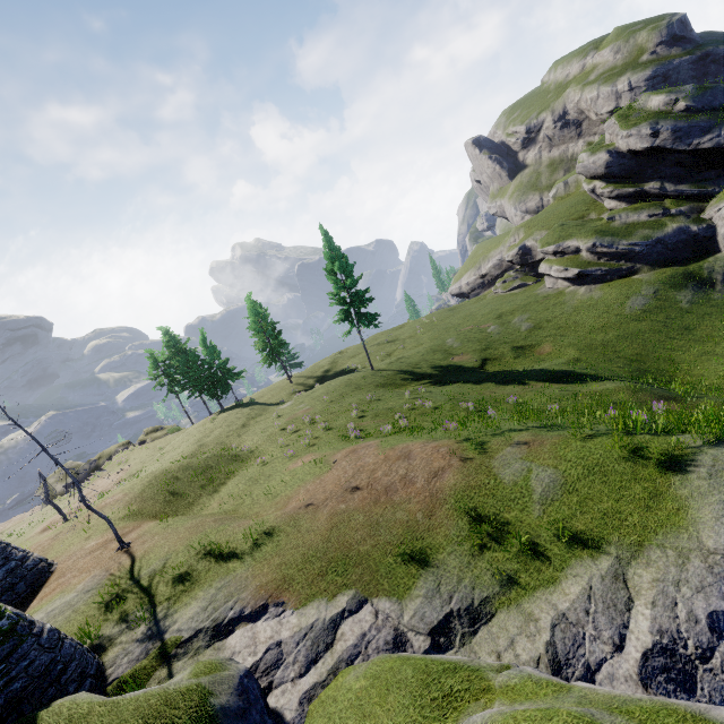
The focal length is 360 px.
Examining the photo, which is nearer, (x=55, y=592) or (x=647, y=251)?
(x=55, y=592)

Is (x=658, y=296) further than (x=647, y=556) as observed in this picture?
Yes

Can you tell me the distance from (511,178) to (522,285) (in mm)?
33316

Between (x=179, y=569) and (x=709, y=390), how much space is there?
95.6 ft

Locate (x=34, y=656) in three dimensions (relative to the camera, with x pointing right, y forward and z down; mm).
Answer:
(-8149, 9008, 7333)

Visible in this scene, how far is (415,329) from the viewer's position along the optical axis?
168 feet

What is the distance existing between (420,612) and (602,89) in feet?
235

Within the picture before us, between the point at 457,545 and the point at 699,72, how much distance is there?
70.4m

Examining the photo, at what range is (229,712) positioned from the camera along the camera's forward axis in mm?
7523

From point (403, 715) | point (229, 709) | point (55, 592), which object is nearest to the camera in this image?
point (403, 715)

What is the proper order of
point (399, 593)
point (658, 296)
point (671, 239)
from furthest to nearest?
point (671, 239), point (658, 296), point (399, 593)

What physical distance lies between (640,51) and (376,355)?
58.2 meters

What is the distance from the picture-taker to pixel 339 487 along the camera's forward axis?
1536cm

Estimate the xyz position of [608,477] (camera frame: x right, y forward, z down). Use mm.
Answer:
(6940, 10211, 3271)

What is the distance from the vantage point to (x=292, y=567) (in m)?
11.9

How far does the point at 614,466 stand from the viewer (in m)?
10.4

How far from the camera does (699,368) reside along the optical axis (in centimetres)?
2442

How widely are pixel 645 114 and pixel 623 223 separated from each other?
9.97 m

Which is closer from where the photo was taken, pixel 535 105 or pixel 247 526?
pixel 247 526

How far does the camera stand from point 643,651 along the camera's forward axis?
23.9ft

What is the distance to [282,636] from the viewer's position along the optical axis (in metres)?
9.88

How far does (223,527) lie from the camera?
15.4 m

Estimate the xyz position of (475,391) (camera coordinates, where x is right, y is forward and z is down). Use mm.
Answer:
(8396, 26734, 2214)
